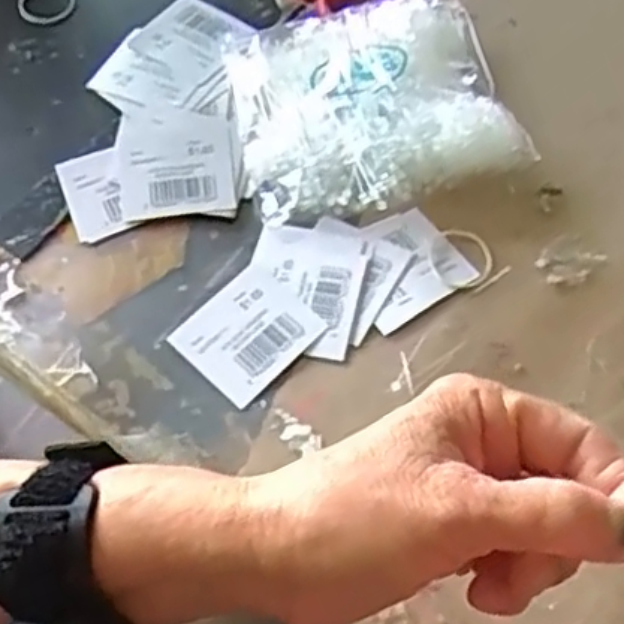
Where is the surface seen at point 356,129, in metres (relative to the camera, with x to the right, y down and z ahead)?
(0.022, -0.090, 0.432)

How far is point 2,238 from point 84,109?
0.295ft

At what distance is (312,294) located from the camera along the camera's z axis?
41.2cm

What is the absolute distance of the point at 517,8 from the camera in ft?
1.67

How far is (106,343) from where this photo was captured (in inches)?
16.18

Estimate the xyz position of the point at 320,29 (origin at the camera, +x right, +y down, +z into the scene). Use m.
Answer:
(0.005, -0.151, 0.471)

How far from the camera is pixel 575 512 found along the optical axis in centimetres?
23.0

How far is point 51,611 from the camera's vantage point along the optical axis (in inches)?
10.71

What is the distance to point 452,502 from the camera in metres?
0.23

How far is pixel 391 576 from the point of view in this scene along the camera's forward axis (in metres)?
0.24

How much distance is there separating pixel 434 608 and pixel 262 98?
0.886ft

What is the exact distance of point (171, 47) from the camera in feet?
1.62

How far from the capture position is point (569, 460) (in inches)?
10.15

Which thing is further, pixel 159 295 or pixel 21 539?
pixel 159 295

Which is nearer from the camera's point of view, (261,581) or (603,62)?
(261,581)

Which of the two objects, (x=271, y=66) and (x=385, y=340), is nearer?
(x=385, y=340)

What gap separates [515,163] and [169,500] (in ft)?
0.86

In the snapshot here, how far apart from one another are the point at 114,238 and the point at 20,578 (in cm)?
21.1

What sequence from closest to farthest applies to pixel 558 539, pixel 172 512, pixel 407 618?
pixel 558 539
pixel 172 512
pixel 407 618

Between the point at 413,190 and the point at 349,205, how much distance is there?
34 millimetres

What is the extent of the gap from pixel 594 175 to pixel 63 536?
1.043 ft

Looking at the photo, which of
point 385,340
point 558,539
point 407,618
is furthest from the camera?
point 385,340

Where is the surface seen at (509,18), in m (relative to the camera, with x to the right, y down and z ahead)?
(0.113, -0.168, 0.501)
